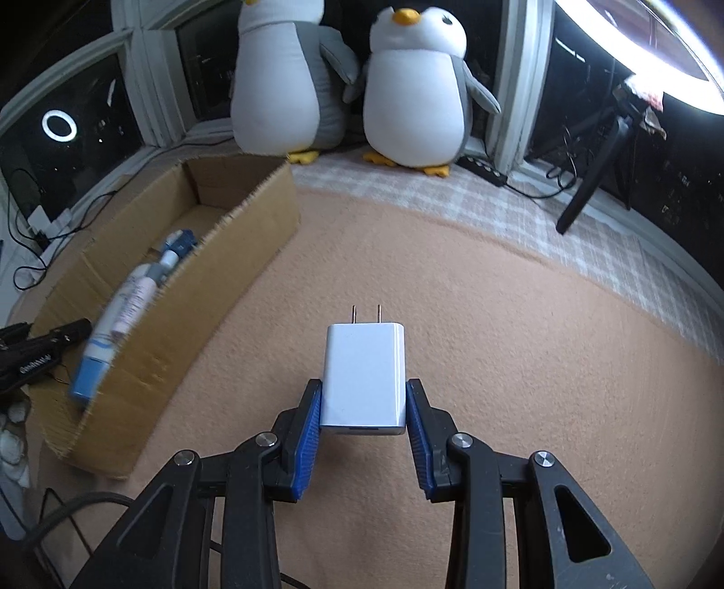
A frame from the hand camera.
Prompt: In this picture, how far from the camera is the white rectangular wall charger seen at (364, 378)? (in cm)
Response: approx. 11 cm

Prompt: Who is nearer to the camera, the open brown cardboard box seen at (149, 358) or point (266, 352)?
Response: the open brown cardboard box seen at (149, 358)

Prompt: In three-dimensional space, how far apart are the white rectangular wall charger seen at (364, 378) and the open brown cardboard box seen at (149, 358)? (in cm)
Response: approx. 12 cm

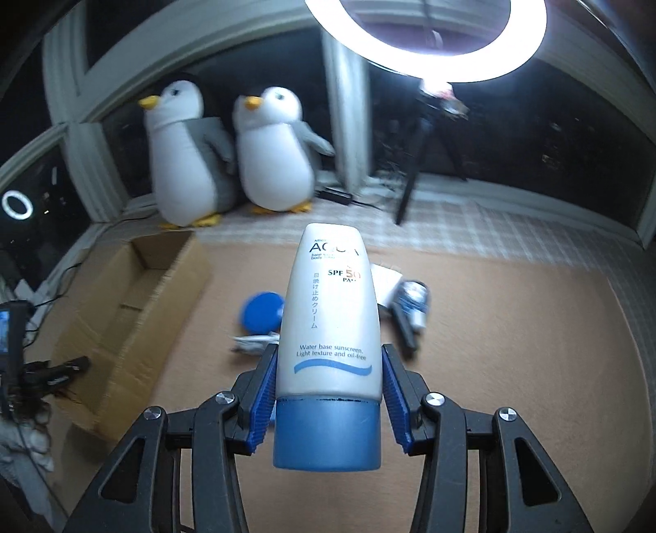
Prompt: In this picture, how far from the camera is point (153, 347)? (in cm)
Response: approx. 21 cm

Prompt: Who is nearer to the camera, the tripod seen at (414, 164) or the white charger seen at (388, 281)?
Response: the white charger

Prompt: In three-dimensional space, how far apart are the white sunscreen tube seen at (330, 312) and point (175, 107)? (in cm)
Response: approx. 43 cm

